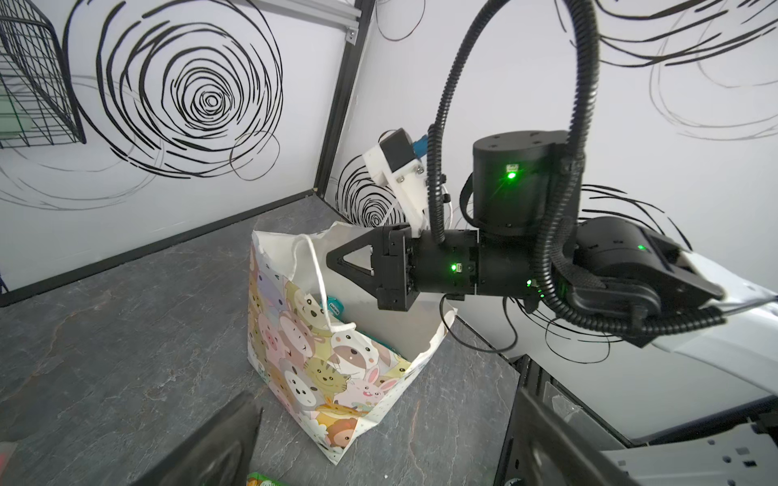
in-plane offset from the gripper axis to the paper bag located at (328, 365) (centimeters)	left by 5.7, down by 13.0
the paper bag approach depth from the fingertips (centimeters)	12.6
